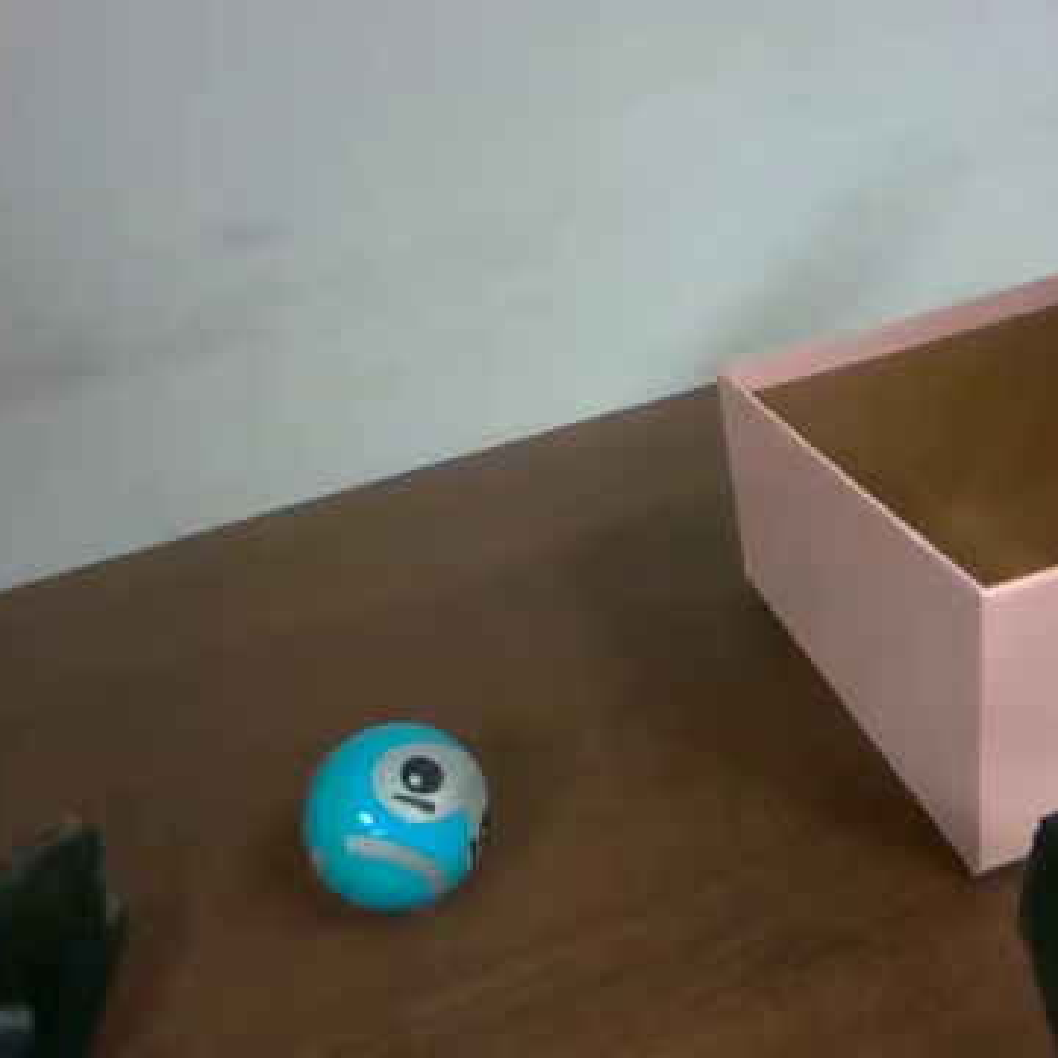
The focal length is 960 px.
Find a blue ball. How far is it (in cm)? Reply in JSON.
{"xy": [395, 812], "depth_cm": 28.6}
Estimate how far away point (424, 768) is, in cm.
29.4
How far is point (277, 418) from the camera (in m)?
0.59
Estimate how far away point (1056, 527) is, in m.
0.42
